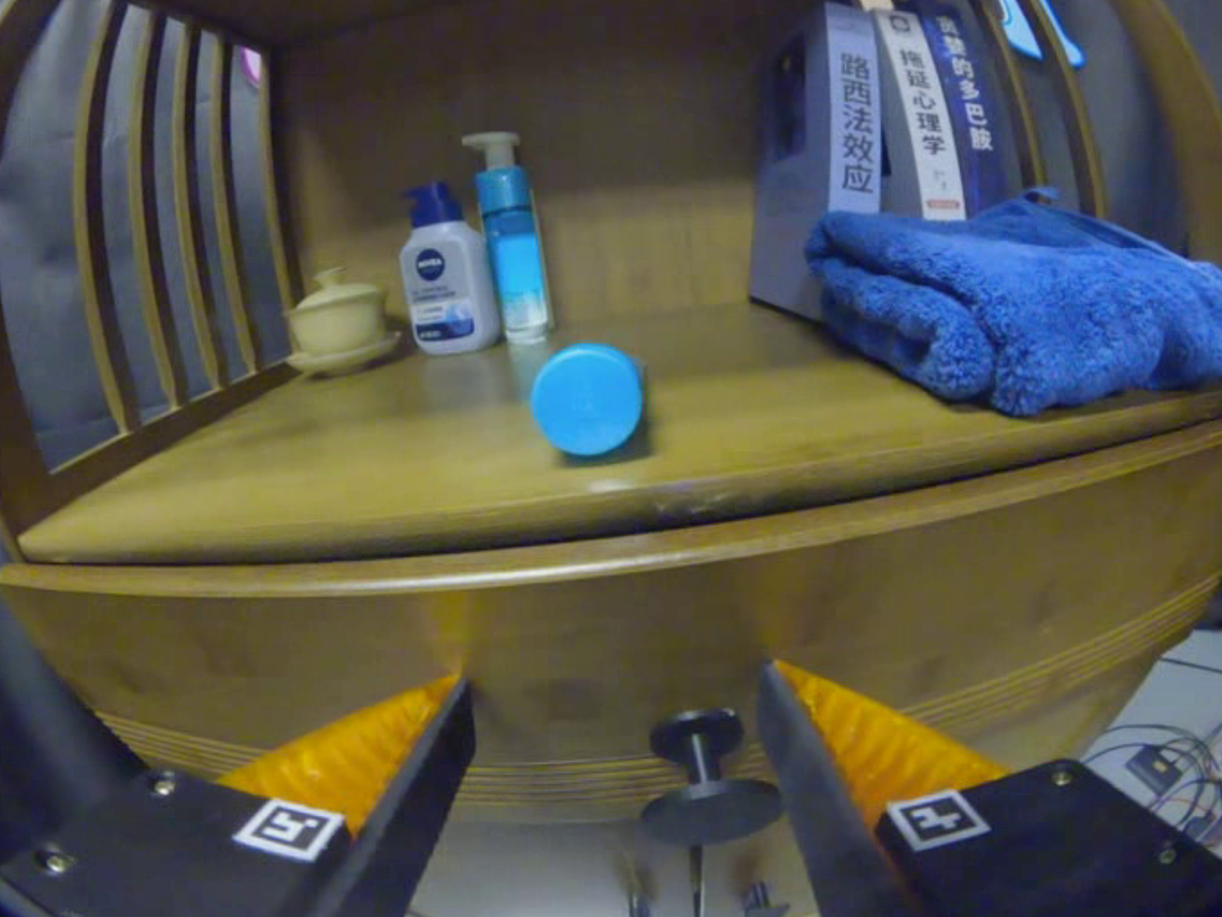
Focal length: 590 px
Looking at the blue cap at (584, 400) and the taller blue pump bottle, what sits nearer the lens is the blue cap.
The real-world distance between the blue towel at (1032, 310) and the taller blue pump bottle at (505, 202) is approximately 34.9 cm.
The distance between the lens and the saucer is 38.6 cm.
